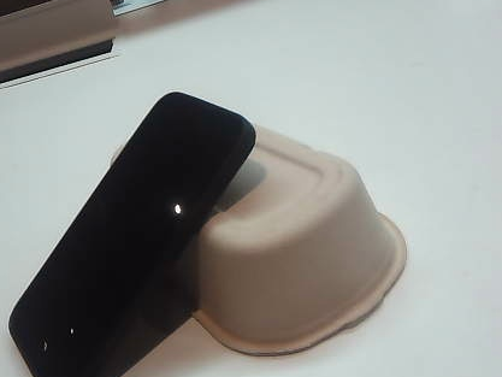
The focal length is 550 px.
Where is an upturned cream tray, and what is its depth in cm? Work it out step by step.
Position in the image: (309, 241)
Opposite edges: (249, 354), (348, 163)
Size in the image = sqrt((348 - 249)^2 + (354 - 163)^2) = 215 px
True size: about 10.0 cm
Depth = focal length * true size / size in the image = 550 * 10.0 / 215 = 25.6 cm
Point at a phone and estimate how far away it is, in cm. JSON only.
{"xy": [135, 241], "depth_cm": 25.9}
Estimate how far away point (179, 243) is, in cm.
24.6
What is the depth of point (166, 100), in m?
0.299
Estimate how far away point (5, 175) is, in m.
0.477
